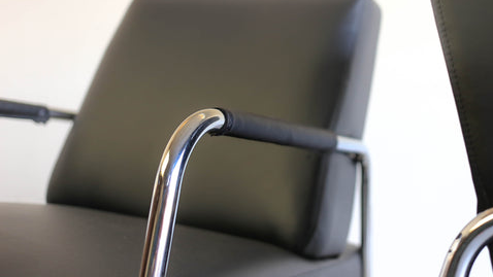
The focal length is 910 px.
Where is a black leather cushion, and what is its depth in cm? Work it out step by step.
Position in the image: (239, 78)
Edge pixels: (63, 149), (369, 78)
Span in pixels = sqrt((369 - 63)**2 + (149 - 78)**2) = 314 px
True span ~ 52.9 cm
Distance = focal length * true span / span in pixels = 910 * 52.9 / 314 = 153.3 cm
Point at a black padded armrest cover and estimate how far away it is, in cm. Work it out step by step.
Position in the image: (275, 131)
Edge pixels: (225, 123), (336, 142)
Span in pixels = sqrt((336 - 225)**2 + (142 - 123)**2) = 113 px
True span ~ 14.6 cm
Distance = focal length * true span / span in pixels = 910 * 14.6 / 113 = 117.6 cm
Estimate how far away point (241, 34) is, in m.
1.595
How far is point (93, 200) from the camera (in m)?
1.533
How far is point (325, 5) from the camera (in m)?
1.546
